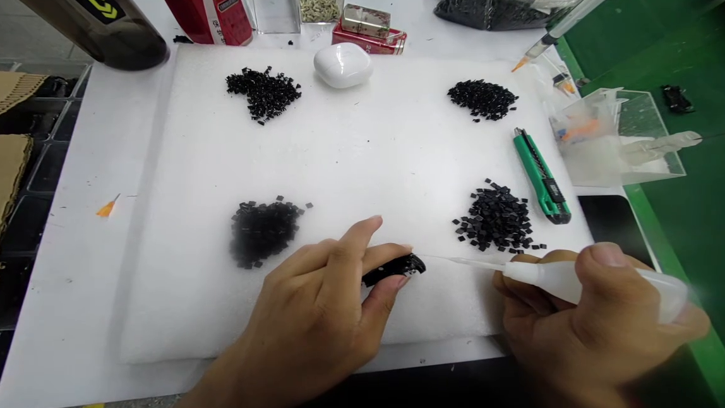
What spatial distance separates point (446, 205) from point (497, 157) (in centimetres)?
9.8

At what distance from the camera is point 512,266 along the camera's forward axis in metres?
0.139

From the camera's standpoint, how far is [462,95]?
0.242 metres

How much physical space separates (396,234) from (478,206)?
90mm

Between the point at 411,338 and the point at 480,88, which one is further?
the point at 480,88

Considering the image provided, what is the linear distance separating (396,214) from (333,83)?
19.1cm

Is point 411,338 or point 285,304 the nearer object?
point 285,304

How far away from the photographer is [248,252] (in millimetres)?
148

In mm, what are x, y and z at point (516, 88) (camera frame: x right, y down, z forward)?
(182, -184, 266)

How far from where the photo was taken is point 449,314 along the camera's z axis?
0.173 m

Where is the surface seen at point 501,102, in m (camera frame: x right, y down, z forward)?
(0.153, -0.150, 0.245)

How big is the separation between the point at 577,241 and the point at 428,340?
195mm

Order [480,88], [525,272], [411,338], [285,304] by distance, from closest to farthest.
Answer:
[285,304] → [525,272] → [411,338] → [480,88]

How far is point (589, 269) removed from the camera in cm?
11.4

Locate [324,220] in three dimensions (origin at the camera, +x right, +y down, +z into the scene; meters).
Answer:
(-0.035, 0.020, 0.174)

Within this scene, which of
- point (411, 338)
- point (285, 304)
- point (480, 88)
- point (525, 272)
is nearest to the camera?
point (285, 304)

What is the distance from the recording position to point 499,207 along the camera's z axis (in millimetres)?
202

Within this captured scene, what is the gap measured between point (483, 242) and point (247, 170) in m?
0.237

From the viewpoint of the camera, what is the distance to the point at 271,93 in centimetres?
19.2

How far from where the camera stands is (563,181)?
0.241m

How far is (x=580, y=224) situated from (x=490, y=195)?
4.07 inches

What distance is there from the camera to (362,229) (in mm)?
124
